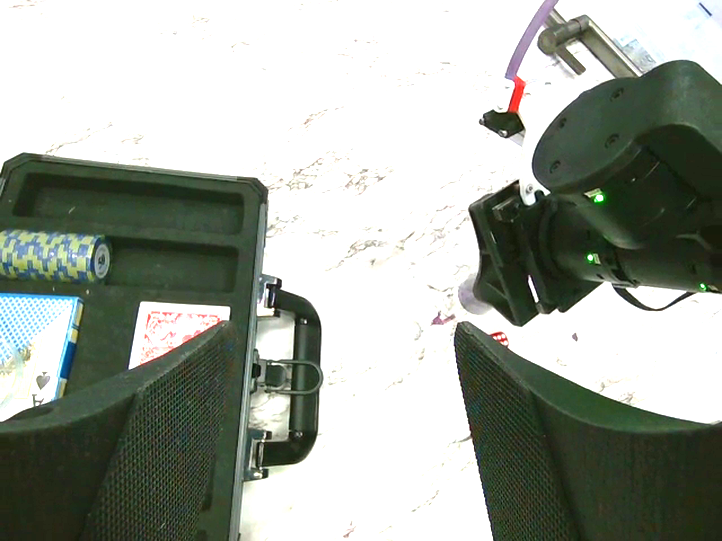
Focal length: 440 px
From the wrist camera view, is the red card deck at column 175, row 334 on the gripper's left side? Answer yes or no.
yes

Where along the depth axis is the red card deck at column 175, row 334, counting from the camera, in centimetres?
32.5 cm

